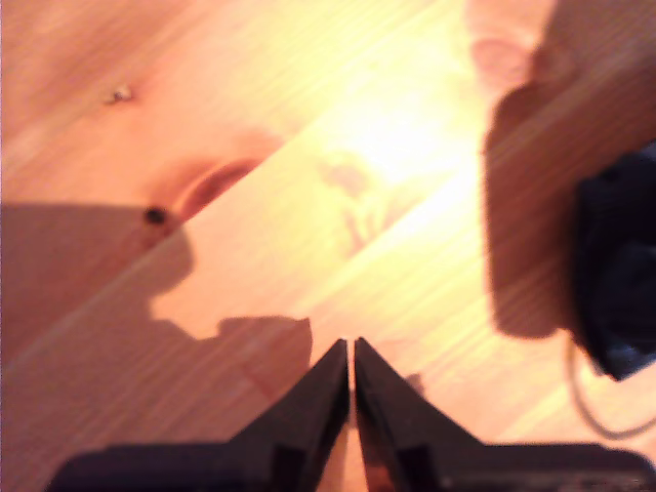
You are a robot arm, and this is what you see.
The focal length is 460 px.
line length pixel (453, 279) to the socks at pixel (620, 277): 64 millimeters
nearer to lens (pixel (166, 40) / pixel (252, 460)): Pixel (252, 460)
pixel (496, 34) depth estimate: 166 millimeters
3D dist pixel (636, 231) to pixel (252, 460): 173 millimeters
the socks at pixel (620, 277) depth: 178 millimeters
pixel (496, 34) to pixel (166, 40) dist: 115 millimeters
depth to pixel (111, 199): 164 millimeters
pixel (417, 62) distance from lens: 166 millimeters
